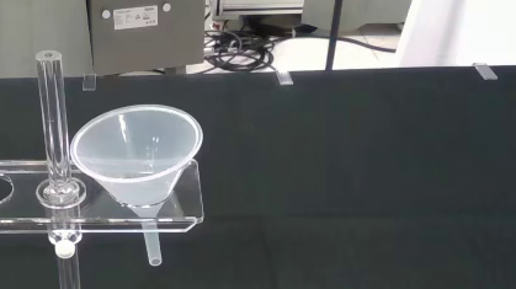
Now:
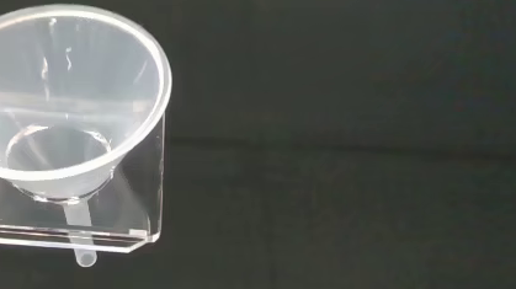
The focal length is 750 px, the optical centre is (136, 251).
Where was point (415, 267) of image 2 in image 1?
[381, 286]
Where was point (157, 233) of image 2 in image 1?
[202, 216]
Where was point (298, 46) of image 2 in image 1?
[283, 153]
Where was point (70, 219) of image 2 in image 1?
[151, 215]
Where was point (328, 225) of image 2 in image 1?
[316, 264]
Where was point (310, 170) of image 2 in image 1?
[300, 230]
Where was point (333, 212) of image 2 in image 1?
[319, 255]
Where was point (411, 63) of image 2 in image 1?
[367, 159]
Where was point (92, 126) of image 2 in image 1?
[158, 168]
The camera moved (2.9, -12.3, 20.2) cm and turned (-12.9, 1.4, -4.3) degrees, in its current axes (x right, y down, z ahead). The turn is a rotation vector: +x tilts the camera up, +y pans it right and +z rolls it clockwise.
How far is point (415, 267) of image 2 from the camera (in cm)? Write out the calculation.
In image 1: (381, 286)
Lens distortion: small
Without the rotation = (381, 286) rotated by (12.9, -1.4, 4.3) degrees = (367, 134)
Disparity in y = 134 - 267 = -133 px
Pixels from centre = 134 - 251 = -117 px
Depth = (focal length * move down - pixels from centre * move ahead) / disparity = (750 * (-12.3) - (-117) * 20.2) / (-133) = (-9225 - (-2363.4)) / (-133) = -6861.6 / (-133) = 51.6 cm
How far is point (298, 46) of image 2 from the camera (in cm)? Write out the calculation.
In image 1: (283, 153)
Lens distortion: small
Without the rotation = (283, 153) rotated by (12.9, -1.4, 4.3) degrees = (285, -14)
Disparity in y = -14 - 46 = -60 px
Pixels from centre = -14 - 251 = -265 px
Depth = (focal length * move down - pixels from centre * move ahead) / disparity = (750 * (-12.3) - (-265) * 20.2) / (-60) = (-9225 - (-5353)) / (-60) = -3872 / (-60) = 64.5 cm
